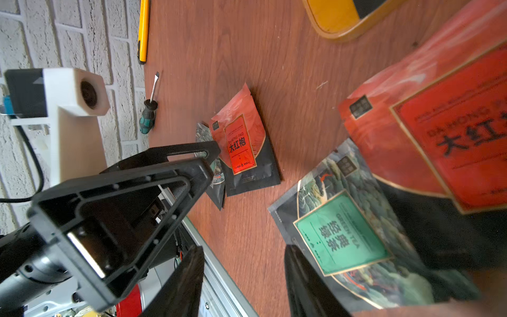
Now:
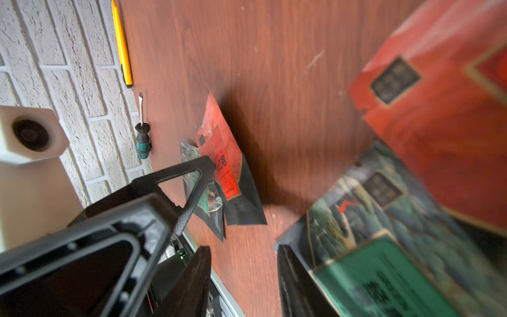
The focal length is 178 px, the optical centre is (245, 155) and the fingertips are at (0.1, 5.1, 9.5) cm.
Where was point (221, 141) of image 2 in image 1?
[243, 126]
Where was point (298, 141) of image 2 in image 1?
[301, 134]
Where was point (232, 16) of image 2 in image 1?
[269, 39]
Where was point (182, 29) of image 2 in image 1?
[220, 32]
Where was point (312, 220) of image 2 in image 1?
[301, 187]
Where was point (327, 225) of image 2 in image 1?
[311, 190]
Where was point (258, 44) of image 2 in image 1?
[285, 64]
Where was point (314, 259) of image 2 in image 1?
[298, 213]
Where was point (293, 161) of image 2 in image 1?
[295, 146]
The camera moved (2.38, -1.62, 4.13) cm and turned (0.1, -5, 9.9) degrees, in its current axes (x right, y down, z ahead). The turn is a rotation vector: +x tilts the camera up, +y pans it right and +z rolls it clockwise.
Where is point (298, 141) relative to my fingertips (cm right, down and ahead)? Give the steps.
Same point in image 1: (301, 134)
Lens distortion: small
Corrected for the turn = (301, 134) rotated by (-0.1, 5, -9.9) degrees = (314, 123)
Disparity in y = 123 − 141 = -18 px
Pixels from centre = 123 − 155 = -32 px
Depth = (focal length × move down − pixels from centre × move ahead) ÷ disparity = (178 × (-1.62) − (-32) × 4.13) ÷ (-18) = (-288.36 − (-132.16)) ÷ (-18) = -156.2 ÷ (-18) = 8.7 cm
Right of the camera = (x − centre x) × depth ÷ focal length = (298 − 245) × 8.7 ÷ 178 = 2.6 cm
Down from the camera = (y − centre y) × depth ÷ focal length = (141 − 155) × 8.7 ÷ 178 = -0.7 cm
Offset = (right, down, depth) − fingertips = (2.6, -0.7, 8.7) − (0.1, 5.1, 9.5) = (2.5, -5.8, -0.8) cm
Between the fingers? no
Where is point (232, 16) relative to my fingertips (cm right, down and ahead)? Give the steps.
Same point in image 1: (269, 39)
Lens distortion: small, but non-square pixels can throw off triangulation
Depth ≈ 10.0 cm
Right of the camera ≈ -0.7 cm
Down from the camera ≈ -7.3 cm
Offset = (right, down, depth) − fingertips = (-0.7, -7.3, 10.0) − (0.1, 5.1, 9.5) = (-0.8, -12.4, 0.5) cm
Between the fingers? no
